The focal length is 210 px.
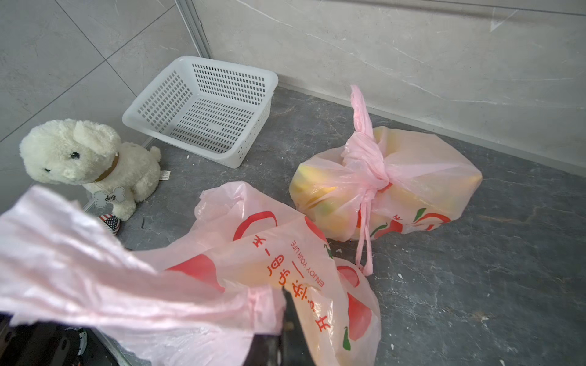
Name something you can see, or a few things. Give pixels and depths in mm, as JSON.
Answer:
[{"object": "plush dog", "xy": [85, 159], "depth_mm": 377}, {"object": "white basket", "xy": [165, 98], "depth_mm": 589}]

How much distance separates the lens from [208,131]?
584 millimetres

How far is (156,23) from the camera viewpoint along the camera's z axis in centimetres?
58.2

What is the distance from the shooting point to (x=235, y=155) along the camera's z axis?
0.465m

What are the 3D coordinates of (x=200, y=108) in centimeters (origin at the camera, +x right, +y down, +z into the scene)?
(-25.1, -21.5, 63.2)

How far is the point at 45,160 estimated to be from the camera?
34.8 centimetres

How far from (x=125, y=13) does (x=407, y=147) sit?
711mm

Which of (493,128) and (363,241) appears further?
(493,128)

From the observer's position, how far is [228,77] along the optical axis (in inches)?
22.37

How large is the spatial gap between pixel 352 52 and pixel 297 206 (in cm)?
36.5

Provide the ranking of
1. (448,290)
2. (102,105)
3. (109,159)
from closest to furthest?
(448,290), (109,159), (102,105)

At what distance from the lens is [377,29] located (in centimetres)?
42.2

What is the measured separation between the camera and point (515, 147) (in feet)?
1.487

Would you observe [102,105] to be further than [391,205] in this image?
Yes

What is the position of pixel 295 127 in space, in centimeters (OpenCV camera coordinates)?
(3.5, -14.0, 55.5)

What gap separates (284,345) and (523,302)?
49.6 centimetres

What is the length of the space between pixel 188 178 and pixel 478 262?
0.631 meters

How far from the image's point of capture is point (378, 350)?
0.330m
